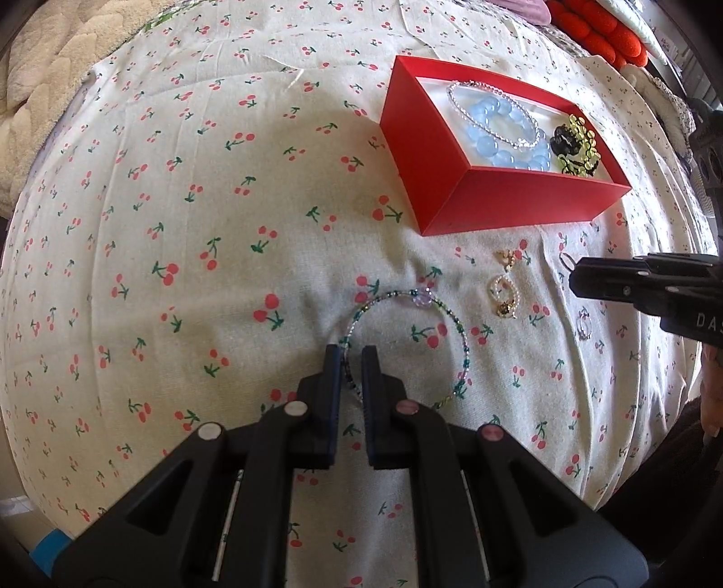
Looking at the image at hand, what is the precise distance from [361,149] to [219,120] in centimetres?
10.0

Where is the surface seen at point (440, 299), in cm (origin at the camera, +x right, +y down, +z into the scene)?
(4.5, 0.7, 13.3)

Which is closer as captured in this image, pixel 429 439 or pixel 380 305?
pixel 429 439

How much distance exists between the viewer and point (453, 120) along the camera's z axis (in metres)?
0.124

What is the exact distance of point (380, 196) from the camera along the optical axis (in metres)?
0.137

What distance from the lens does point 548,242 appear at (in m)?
0.155

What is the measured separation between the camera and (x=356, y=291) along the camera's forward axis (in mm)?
123

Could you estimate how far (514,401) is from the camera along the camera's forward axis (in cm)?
12.1

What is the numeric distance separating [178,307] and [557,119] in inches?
11.54

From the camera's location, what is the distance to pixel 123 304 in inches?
4.58

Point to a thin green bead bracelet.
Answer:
(406, 343)

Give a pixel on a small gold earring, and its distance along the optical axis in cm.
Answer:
[505,258], 14.8 cm

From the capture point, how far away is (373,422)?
0.075 metres

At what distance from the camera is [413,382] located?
4.65 inches

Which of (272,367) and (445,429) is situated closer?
(445,429)

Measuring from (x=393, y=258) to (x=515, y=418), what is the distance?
109mm

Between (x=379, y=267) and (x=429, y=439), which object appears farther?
(x=379, y=267)

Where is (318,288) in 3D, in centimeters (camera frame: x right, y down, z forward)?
(-1.3, 0.1, 11.9)

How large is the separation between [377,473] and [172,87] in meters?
0.303

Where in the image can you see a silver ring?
(584,326)

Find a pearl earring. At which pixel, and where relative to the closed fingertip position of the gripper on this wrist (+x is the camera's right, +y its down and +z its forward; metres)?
[502, 294], offset (0.087, -0.029, 0.010)

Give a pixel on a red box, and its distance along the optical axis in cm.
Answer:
(457, 190), 10.5 cm
